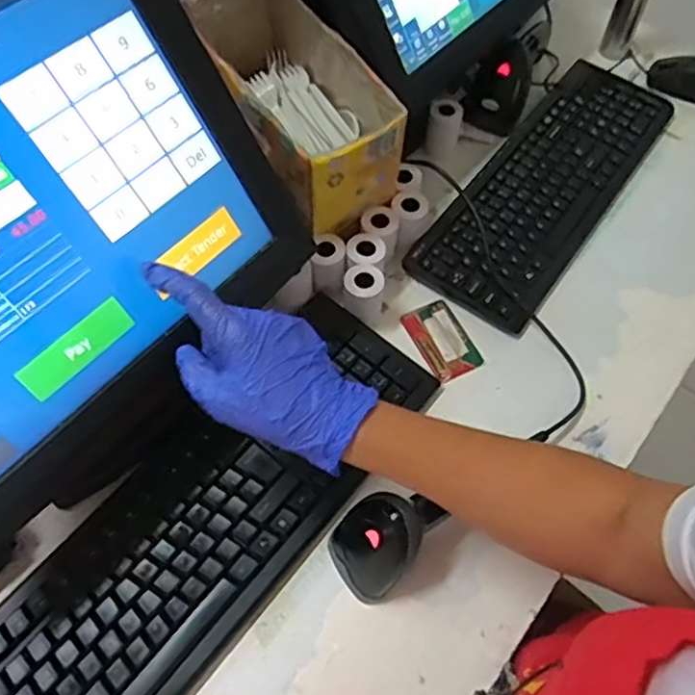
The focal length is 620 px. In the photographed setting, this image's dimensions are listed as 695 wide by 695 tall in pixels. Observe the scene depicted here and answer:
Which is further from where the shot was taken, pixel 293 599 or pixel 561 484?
pixel 293 599

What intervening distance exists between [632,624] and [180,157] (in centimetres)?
39.4

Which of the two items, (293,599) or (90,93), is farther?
(293,599)

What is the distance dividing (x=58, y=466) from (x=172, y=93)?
31.1 centimetres

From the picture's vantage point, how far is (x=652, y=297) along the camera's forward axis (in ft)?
2.10

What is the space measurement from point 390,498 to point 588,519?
0.14 meters

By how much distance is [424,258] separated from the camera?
2.123 feet

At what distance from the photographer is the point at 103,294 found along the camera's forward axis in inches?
16.62

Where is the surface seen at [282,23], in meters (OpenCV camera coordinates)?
(-0.067, -0.338, 0.652)

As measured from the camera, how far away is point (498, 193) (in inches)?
27.26

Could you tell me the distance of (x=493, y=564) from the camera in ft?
1.68

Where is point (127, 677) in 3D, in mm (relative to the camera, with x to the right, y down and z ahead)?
(-160, 240, 451)

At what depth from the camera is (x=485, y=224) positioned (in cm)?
66.5

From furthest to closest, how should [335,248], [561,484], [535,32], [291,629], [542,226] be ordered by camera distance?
[535,32] → [542,226] → [335,248] → [291,629] → [561,484]

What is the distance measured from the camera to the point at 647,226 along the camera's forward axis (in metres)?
0.71

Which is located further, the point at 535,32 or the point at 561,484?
the point at 535,32

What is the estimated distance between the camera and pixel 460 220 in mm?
666

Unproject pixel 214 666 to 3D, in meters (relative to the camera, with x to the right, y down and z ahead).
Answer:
(-0.102, 0.245, 0.476)

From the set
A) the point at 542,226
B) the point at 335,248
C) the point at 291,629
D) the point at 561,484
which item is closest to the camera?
the point at 561,484

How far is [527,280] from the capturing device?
0.64 m

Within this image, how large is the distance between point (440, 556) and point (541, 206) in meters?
0.40

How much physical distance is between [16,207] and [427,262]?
1.274ft

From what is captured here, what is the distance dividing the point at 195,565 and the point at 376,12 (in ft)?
1.66
